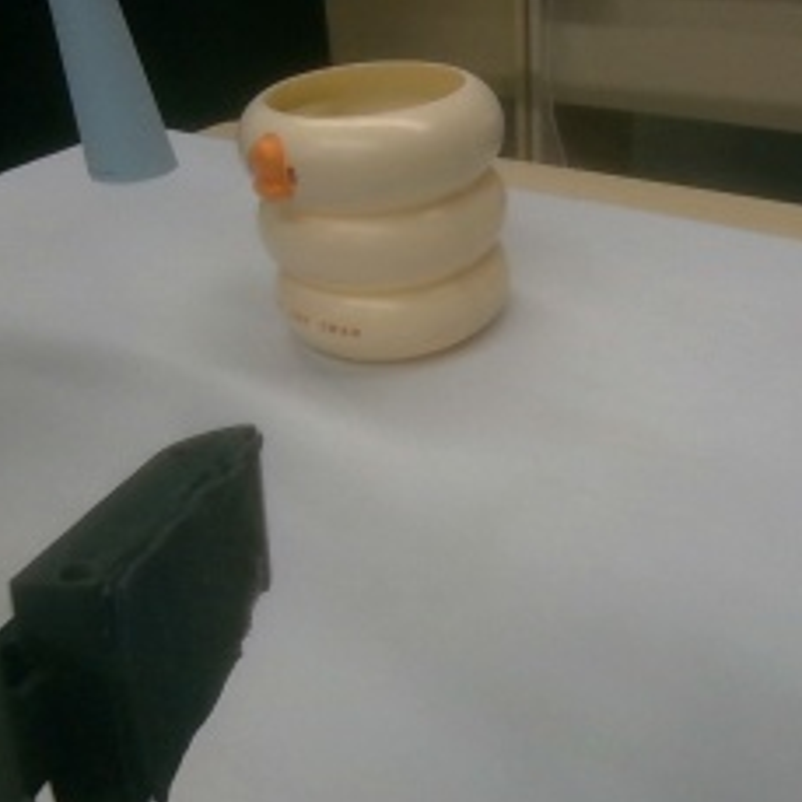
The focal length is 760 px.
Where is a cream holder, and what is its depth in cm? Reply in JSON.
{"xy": [369, 138], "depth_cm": 26.3}
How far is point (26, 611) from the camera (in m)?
0.062
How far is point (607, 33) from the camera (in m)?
1.578
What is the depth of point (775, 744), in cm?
18.3
